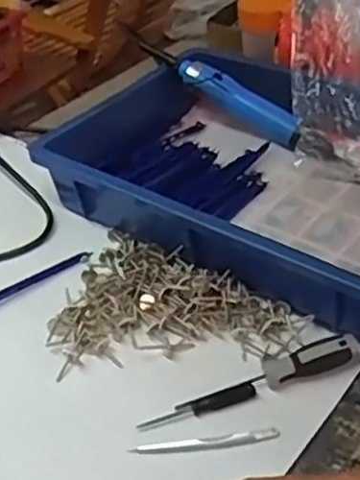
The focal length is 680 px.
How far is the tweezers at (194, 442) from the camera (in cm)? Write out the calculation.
Edges: (130, 452), (280, 432)
Real size parallel to the image plane ~ 10.9 cm
Size in pixels = sqrt((280 - 130)**2 + (452 - 432)**2) = 151 px
Depth = focal length * real size / size in pixels = 680 * 10.9 / 151 = 49.1 cm
